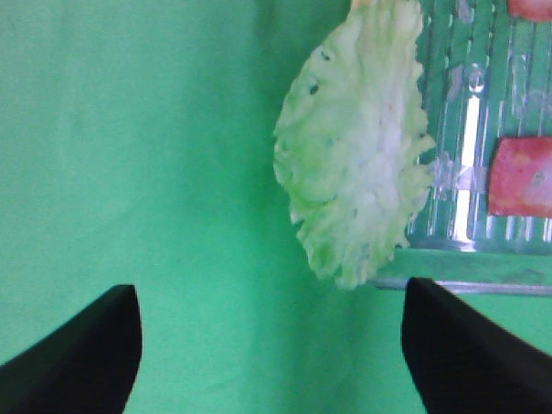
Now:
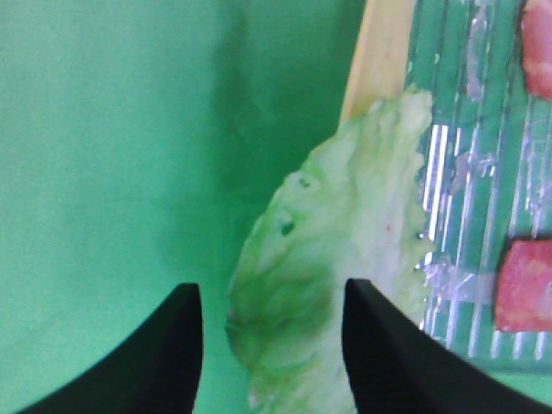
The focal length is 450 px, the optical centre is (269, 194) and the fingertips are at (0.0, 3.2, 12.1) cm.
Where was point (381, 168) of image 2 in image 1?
[382, 55]
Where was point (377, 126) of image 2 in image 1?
[376, 18]
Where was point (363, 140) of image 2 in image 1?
[366, 28]
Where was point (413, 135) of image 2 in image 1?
[407, 35]
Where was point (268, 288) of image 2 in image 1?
[302, 134]
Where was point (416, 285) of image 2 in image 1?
[419, 173]
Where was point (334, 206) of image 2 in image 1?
[346, 77]
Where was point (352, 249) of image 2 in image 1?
[362, 116]
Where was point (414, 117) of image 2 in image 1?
[407, 19]
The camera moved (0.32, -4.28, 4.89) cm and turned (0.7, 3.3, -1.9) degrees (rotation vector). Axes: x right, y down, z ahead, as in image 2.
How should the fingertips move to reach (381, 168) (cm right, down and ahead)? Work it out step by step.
In image 1: (382, 55)
Lens distortion: small
With the camera's turn undone = (382, 55) rotated by (-0.7, -3.3, 1.9) degrees = (359, 66)
Disparity in y = 66 − 168 = -102 px
Pixels from centre = 66 − 194 = -128 px
Depth = (focal length × move down − pixels from centre × move ahead) / disparity = (450 × (-4.28) − (-128) × 4.89) / (-102) = (-1926 − (-625.92)) / (-102) = -1300.08 / (-102) = 12.7 cm
Right of the camera = (x − centre x) × depth / focal length = (381 − 269) × 12.7 / 450 = 3.2 cm
Down from the camera = (y − centre y) × depth / focal length = (168 − 194) × 12.7 / 450 = -0.7 cm
Offset = (right, down, depth) − fingertips = (3.2, -0.7, 12.7) − (0.0, 3.2, 12.1) = (3.2, -3.9, 0.6) cm
Would closing now pinch that exact spot? no
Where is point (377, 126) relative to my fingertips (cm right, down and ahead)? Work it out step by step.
In image 1: (376, 18)
Lens distortion: small
With the camera's turn undone = (376, 18) rotated by (-0.7, -3.3, 1.9) degrees = (354, 30)
Disparity in y = 30 − 126 = -96 px
Pixels from centre = 30 − 194 = -164 px
Depth = (focal length × move down − pixels from centre × move ahead) / disparity = (450 × (-4.28) − (-164) × 4.89) / (-96) = (-1926 − (-801.96)) / (-96) = -1124.04 / (-96) = 11.7 cm
Right of the camera = (x − centre x) × depth / focal length = (377 − 269) × 11.7 / 450 = 2.8 cm
Down from the camera = (y − centre y) × depth / focal length = (126 − 194) × 11.7 / 450 = -1.8 cm
Offset = (right, down, depth) − fingertips = (2.8, -1.8, 11.7) − (0.0, 3.2, 12.1) = (2.8, -5.0, -0.4) cm
Would closing now pinch that exact spot? no
